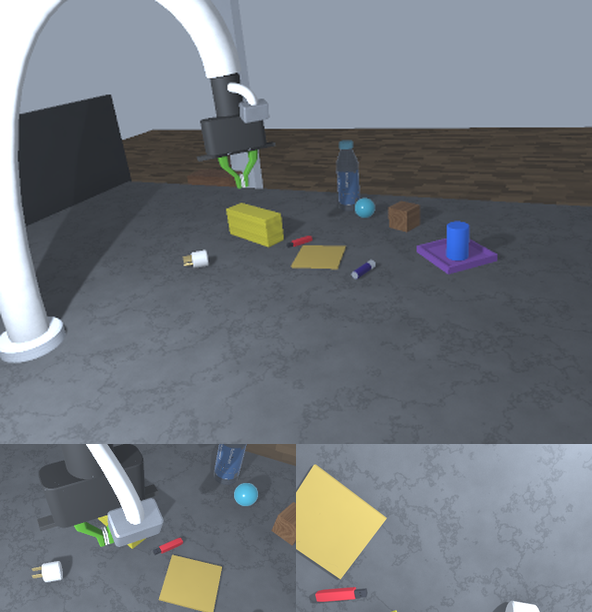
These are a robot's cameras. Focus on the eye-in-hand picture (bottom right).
Judging from the image, how far is pixel (436, 489) from the tile located at (328, 522), in m? Just the number.
0.114
Depth to the tile located at (328, 522), please. [m] Just the number.
0.282
How far does pixel (516, 450) lie from the point of view of this shot, in m? Just the number.
0.272
What distance separates pixel (583, 544) from the camera, in m? Just the number.
0.297
